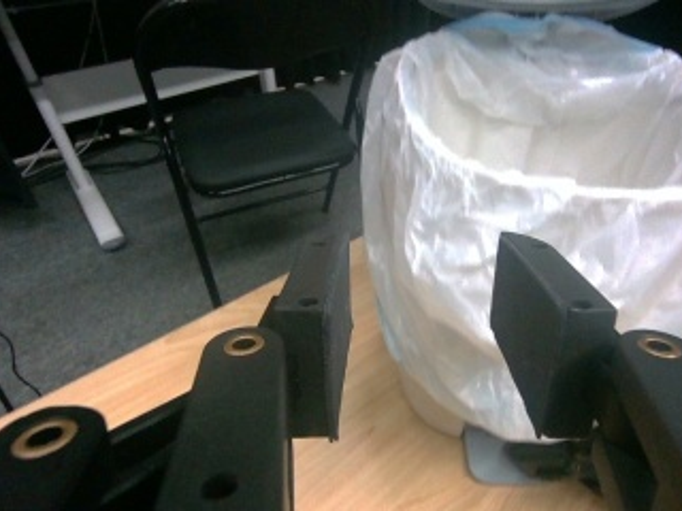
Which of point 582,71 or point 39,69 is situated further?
point 39,69

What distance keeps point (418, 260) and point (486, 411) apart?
0.109m

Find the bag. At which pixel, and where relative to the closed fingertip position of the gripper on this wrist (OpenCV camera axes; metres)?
[570, 213], offset (0.072, -0.024, 0.066)

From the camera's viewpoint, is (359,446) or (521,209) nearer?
(521,209)

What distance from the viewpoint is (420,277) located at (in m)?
0.198

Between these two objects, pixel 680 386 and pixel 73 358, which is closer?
pixel 680 386

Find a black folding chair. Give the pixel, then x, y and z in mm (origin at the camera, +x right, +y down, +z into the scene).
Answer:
(250, 137), at (-208, -275, 1097)

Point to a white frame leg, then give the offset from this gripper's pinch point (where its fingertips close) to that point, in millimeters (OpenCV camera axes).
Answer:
(58, 137), offset (-941, -396, 1483)

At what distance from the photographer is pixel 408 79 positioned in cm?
26.7

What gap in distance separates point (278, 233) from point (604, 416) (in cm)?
149.7

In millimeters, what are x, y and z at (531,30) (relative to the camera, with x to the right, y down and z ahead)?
(132, -156, 308)

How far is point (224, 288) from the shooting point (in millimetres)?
1372

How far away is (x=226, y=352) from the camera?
7.1 centimetres

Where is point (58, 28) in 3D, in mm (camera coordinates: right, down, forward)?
(-912, -737, 1578)

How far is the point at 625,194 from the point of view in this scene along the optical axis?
0.173 m

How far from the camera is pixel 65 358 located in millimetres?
1233

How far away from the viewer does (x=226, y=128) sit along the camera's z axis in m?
1.130

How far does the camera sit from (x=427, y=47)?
31.0 cm

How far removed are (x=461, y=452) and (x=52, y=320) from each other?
1316mm

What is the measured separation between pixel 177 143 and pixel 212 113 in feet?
0.497
